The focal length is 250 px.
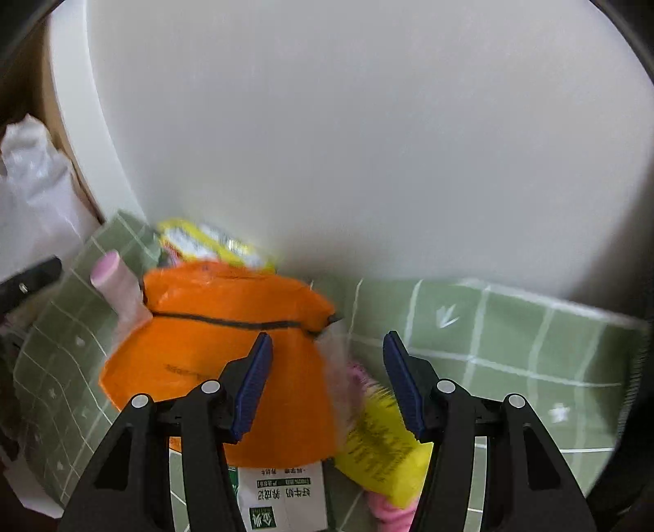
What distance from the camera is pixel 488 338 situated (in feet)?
0.407

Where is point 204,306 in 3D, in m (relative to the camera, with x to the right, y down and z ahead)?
(-0.072, 0.019, 0.134)

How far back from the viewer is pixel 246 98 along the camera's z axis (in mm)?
120

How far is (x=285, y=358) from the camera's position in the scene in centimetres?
11.7

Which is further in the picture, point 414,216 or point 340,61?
point 414,216

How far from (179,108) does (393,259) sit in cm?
20.0

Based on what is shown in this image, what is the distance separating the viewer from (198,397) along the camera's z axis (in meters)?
0.067

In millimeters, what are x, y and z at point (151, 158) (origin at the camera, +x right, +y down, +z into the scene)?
(-185, -120, 195)

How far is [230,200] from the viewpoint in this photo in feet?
0.632

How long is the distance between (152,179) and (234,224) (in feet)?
0.419

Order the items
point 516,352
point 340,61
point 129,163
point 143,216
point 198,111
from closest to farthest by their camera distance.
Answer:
point 340,61 < point 516,352 < point 198,111 < point 129,163 < point 143,216

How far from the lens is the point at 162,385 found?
107 mm

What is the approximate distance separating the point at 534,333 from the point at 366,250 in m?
0.126

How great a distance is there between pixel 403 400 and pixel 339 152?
0.124 meters

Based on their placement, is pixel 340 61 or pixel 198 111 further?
pixel 198 111

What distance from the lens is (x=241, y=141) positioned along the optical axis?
0.146 m

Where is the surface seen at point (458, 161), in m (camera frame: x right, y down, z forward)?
(0.063, -0.055, 0.102)

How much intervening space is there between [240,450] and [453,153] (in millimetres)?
173

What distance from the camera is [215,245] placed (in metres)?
0.217

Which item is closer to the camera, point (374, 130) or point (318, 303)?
point (374, 130)

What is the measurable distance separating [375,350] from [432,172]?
0.381ft

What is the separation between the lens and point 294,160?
143 mm

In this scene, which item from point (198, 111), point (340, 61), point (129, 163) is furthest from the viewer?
point (129, 163)
